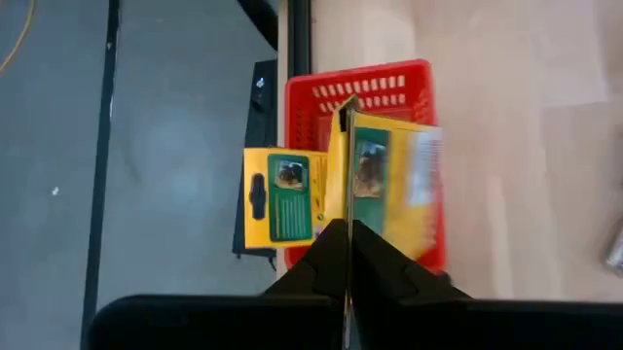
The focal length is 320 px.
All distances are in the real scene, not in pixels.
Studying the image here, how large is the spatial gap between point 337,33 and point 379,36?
0.043 m

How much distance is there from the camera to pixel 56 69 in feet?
5.768

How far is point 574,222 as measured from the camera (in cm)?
23.7

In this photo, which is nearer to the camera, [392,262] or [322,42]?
[392,262]

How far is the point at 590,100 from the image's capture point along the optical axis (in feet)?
0.811

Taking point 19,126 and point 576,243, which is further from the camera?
point 19,126

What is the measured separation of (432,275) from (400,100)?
23.0 centimetres

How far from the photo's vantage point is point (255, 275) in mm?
1227

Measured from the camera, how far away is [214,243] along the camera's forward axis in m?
1.300

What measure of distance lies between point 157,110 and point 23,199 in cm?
91.4

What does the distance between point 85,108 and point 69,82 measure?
222 mm

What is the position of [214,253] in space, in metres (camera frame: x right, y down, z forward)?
(-0.409, 0.307, 1.292)

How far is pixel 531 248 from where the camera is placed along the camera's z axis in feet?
0.795

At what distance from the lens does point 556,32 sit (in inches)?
10.34

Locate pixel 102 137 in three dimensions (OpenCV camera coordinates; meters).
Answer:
(-1.064, -0.207, 1.571)

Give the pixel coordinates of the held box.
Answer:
(390, 185)

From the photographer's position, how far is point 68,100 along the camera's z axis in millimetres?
1686

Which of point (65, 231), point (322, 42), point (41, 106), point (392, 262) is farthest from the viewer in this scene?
point (41, 106)
